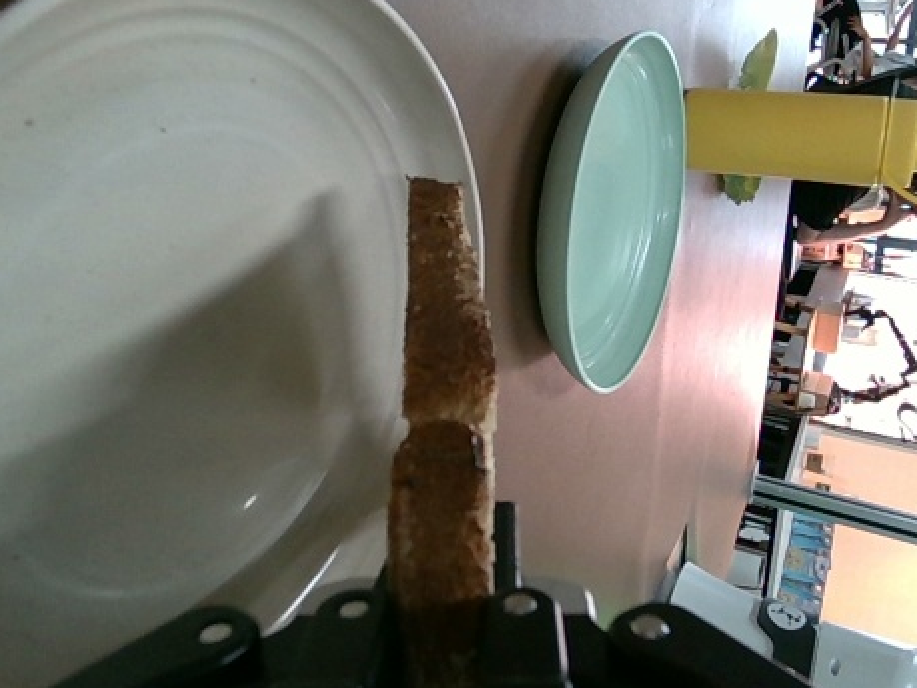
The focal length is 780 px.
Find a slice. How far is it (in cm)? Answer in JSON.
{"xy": [446, 367], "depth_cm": 14.1}
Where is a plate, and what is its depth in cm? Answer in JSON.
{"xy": [102, 265], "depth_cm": 15.8}
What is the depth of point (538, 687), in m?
0.09
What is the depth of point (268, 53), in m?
0.19
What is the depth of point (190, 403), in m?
0.19
